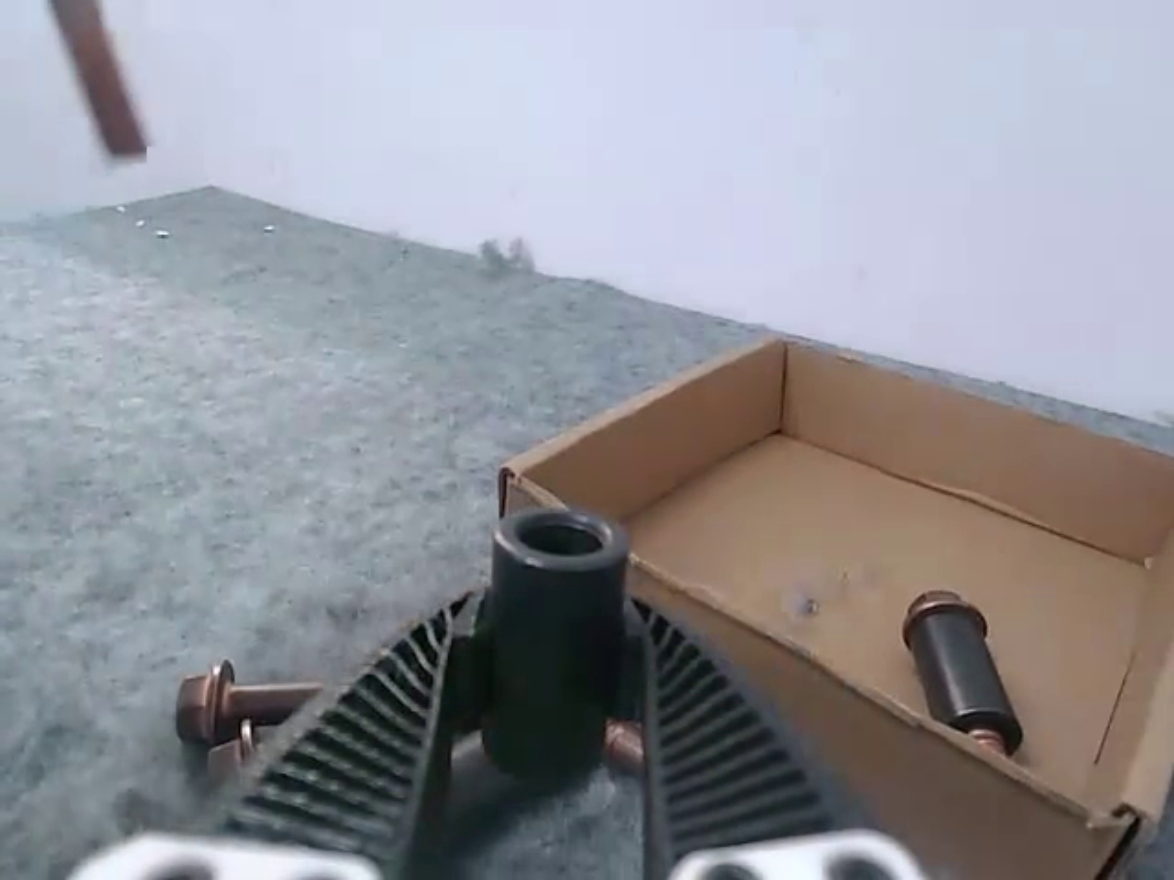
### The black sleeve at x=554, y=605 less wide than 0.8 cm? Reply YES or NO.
NO

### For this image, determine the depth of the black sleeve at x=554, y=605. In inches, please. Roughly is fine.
4 in

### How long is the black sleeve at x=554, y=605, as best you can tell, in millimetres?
36 mm

